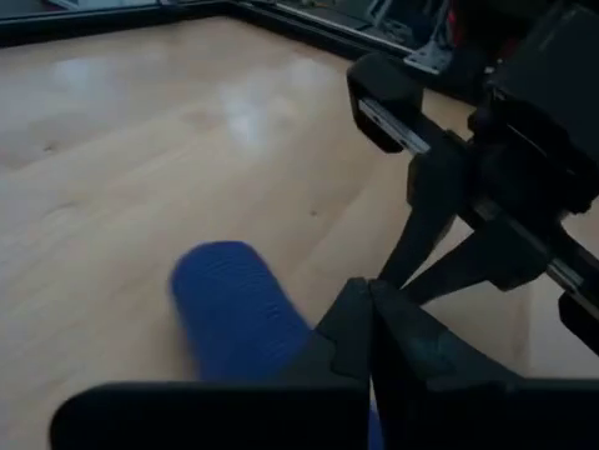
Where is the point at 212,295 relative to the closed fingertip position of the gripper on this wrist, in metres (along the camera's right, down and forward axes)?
(-0.053, 0.009, 0.059)

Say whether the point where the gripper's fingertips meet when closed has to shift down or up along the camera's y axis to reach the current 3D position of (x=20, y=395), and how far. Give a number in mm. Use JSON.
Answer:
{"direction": "down", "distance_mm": 43}

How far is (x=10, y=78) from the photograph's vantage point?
340mm

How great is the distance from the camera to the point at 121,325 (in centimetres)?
18.4

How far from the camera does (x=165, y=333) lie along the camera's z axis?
0.18 m

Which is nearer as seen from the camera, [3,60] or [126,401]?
[126,401]

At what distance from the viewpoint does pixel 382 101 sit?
0.621ft

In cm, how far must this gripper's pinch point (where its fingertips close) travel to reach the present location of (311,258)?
13.3

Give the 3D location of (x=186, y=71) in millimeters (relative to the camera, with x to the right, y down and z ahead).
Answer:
(-115, -156, 422)

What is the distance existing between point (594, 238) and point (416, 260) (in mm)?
240

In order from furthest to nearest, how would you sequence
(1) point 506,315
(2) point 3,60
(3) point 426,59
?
(3) point 426,59, (2) point 3,60, (1) point 506,315

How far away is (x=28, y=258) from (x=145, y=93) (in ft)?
0.69

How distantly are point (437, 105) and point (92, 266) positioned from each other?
1.425 feet

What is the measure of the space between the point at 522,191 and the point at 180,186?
0.20 metres

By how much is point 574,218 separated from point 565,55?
277mm

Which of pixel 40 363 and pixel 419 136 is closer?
pixel 40 363

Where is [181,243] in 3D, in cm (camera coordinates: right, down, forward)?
(-6.6, 1.0, 23.1)

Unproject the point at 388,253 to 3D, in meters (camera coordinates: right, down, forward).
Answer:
(0.058, 0.018, 0.257)

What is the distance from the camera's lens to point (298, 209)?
0.28 meters

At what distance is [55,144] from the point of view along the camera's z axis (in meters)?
0.28

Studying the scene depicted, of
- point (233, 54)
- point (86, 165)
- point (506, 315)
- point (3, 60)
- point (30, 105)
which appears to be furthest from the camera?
point (233, 54)

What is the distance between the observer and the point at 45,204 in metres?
0.23

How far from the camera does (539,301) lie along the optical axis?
246mm

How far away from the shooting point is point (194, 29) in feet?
1.77

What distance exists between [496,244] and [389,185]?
0.16 meters

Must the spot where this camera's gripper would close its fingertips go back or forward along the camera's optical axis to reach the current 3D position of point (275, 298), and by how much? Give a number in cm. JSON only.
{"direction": "forward", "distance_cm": 6.5}
